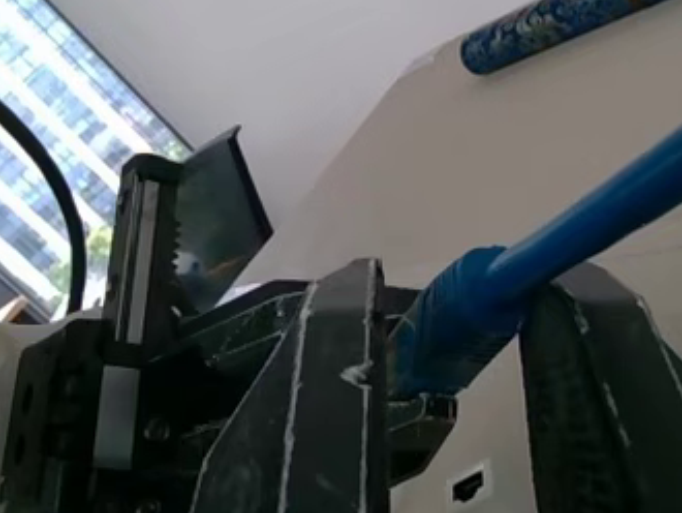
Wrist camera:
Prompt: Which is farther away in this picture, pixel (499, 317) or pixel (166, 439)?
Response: Pixel (166, 439).

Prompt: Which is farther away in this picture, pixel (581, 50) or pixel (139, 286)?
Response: Pixel (581, 50).

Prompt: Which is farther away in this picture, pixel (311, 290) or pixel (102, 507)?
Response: Pixel (102, 507).

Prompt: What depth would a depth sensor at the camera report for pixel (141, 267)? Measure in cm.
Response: 19.5 centimetres.

